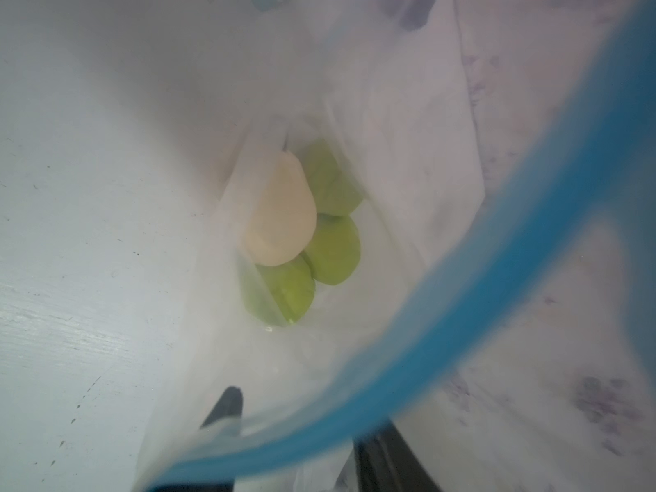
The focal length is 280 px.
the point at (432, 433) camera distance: 0.621m
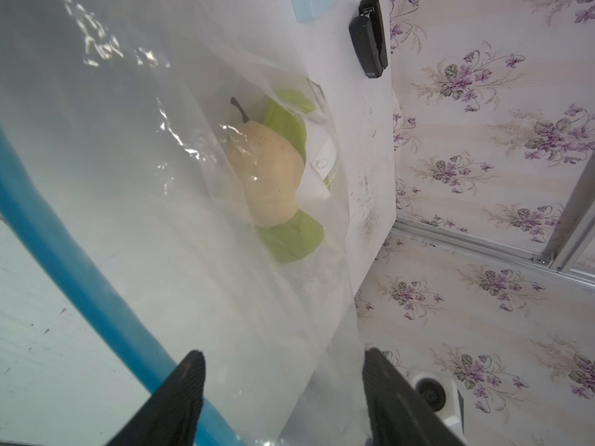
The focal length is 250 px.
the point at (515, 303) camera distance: 0.660m
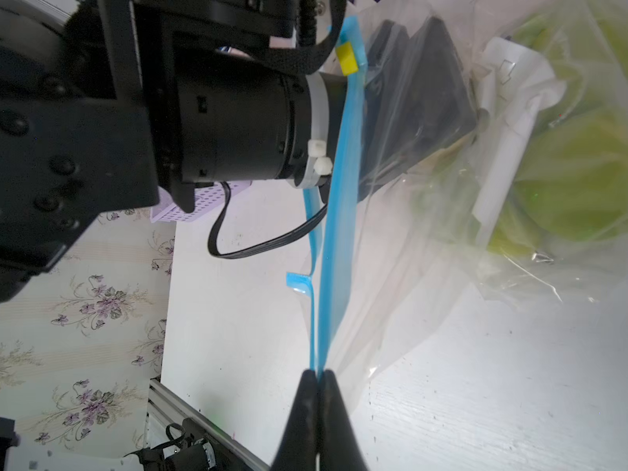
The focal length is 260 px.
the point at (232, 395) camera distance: 0.427m
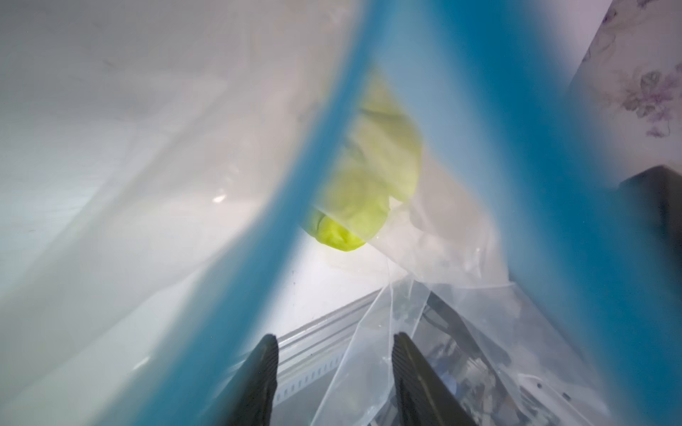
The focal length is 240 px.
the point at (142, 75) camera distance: 0.117m
